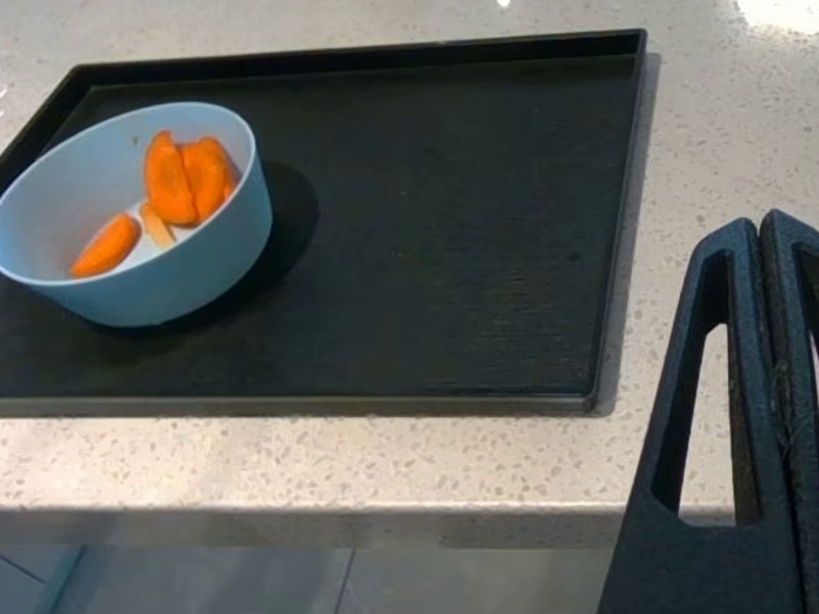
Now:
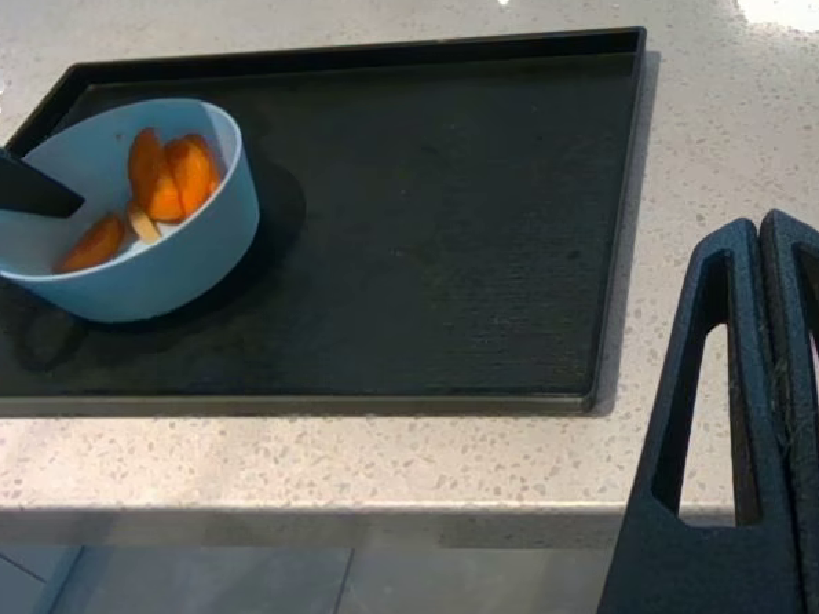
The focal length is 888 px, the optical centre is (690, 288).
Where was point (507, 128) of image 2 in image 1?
[508, 130]
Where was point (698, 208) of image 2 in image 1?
[699, 210]
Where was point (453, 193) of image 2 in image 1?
[454, 194]
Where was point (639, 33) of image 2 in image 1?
[640, 35]
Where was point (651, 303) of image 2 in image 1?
[652, 304]
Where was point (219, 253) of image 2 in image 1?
[221, 255]
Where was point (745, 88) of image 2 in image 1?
[745, 90]
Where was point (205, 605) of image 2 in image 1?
[206, 606]
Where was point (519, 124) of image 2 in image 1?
[520, 126]
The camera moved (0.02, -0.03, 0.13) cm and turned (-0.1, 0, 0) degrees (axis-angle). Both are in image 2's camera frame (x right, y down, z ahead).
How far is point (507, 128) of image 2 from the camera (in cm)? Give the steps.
In image 1: (508, 130)
Lens distortion: small
Without the rotation = (508, 130) rotated by (0.1, 0, 0) degrees = (508, 128)
Disparity in x = 508 - 507 = 1 px, too small to triangulate
Depth ≈ 47.1 cm
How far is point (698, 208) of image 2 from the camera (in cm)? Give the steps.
In image 1: (699, 210)
Lens distortion: small
Without the rotation = (699, 210) rotated by (0.1, 0, 0) degrees = (699, 208)
Disparity in x = 699 - 698 = 1 px, too small to triangulate
Depth ≈ 42.4 cm
